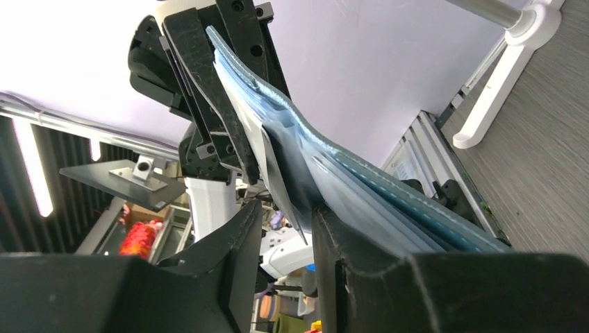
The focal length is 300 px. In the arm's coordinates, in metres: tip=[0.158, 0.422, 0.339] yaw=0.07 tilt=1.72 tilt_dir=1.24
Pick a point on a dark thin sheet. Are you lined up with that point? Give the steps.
Dark thin sheet: pixel (281, 166)
Where the gripper would land if lowered vertically: right of the image
Gap right in the image ≈ 0.023 m (measured in the arm's xy plane; from this camera angle, the point appears left of the landing spot)
Gap up in the image ≈ -0.007 m
Image right, in the arm's axes = (cos(yaw), sin(yaw)) = (cos(0.07), sin(0.07)) = (0.998, 0.070)
Image up, in the arm's axes = (-sin(yaw), cos(yaw)) = (-0.070, 0.998)
Move = gap right * image right + gap up * image up = 0.023 * (0.998, 0.070) + (-0.007) * (-0.070, 0.998) = (0.023, -0.005) m
Goal = tip + move = (0.158, 0.422) + (0.023, -0.005) = (0.181, 0.417) m
Distance to move = sqrt(0.023^2 + (-0.005)^2) = 0.024 m
Lined up (within 0.02 m)? 0.024 >= 0.02, so no
